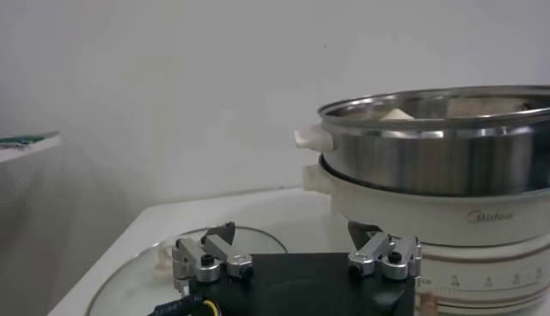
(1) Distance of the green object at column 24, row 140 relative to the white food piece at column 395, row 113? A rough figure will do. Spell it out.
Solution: six hundred thirty-seven millimetres
